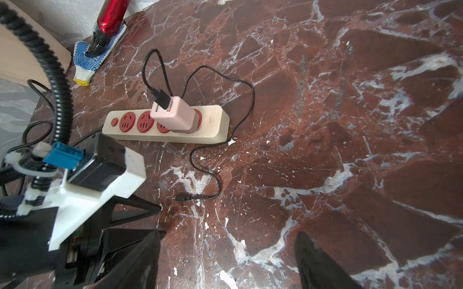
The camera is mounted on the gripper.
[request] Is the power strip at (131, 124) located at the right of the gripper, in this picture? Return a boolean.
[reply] false
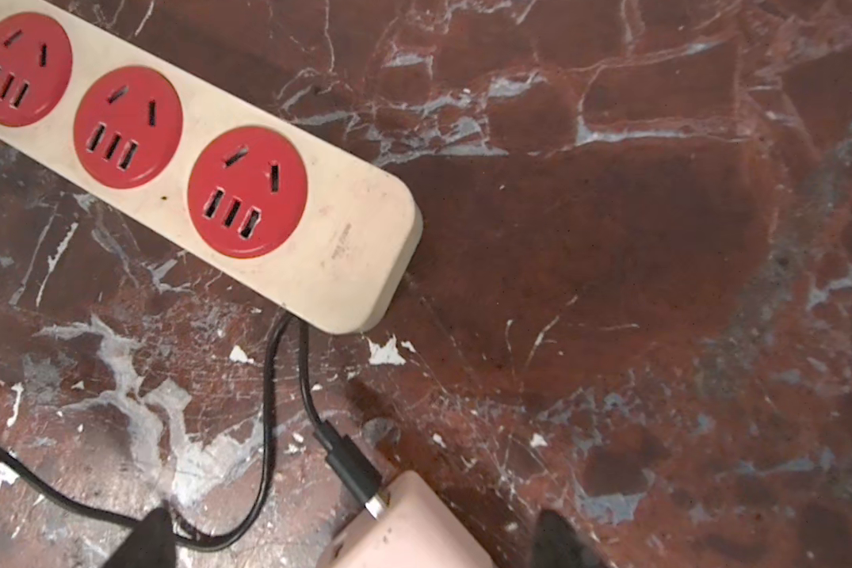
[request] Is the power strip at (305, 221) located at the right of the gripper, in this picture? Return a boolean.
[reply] false
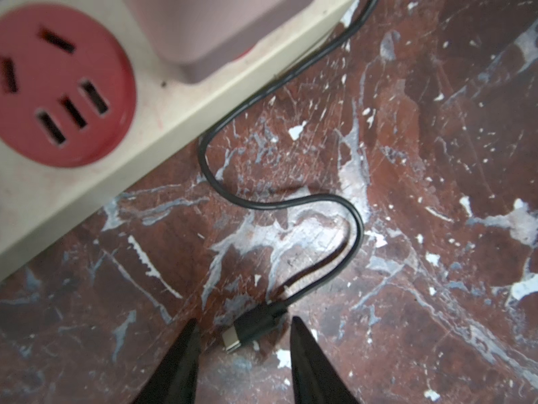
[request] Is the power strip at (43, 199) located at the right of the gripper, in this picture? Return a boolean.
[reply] false
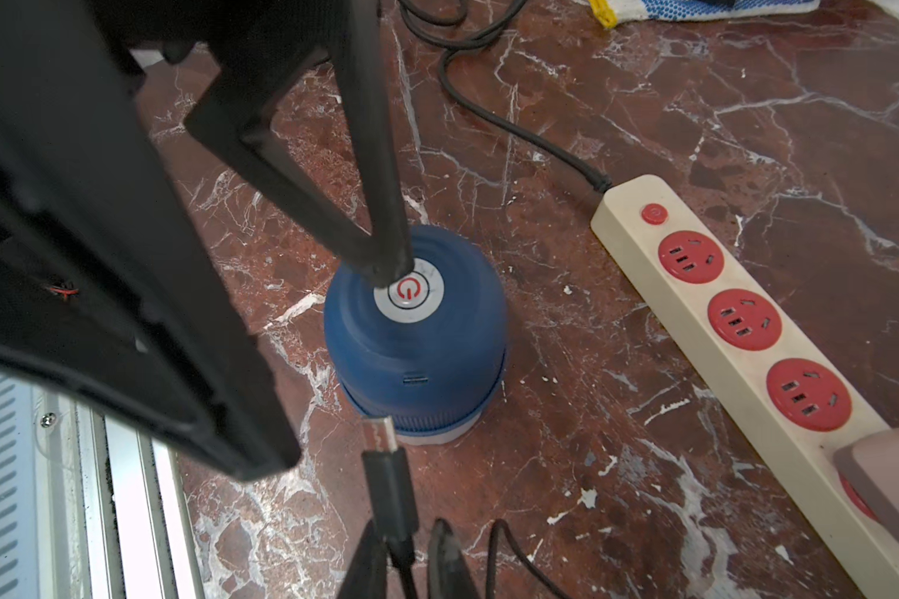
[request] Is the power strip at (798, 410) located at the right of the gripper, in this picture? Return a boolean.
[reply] true
